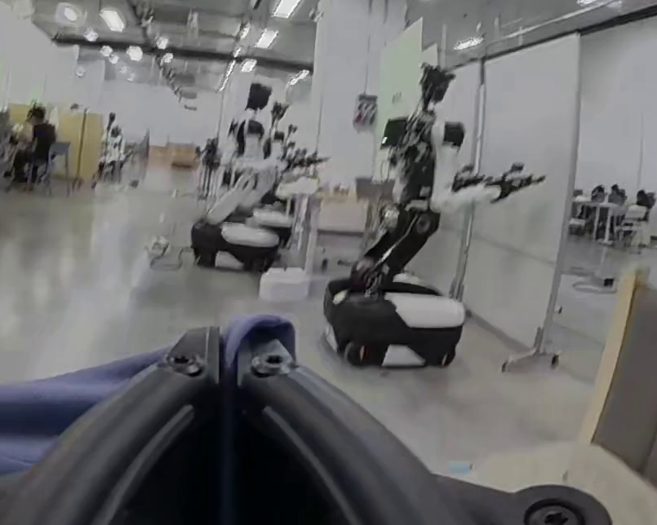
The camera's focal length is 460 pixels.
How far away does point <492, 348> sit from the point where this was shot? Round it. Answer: Approximately 276 cm
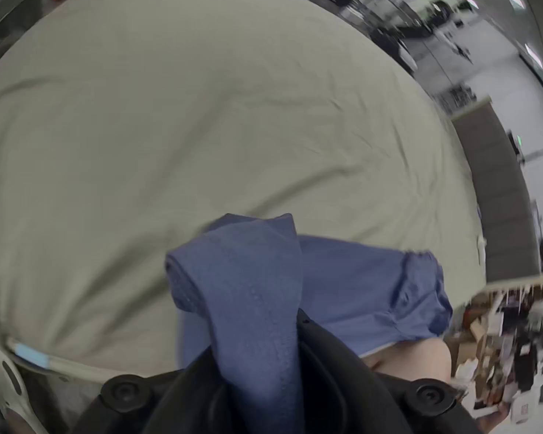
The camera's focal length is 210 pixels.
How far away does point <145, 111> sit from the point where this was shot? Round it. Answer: Approximately 20 cm
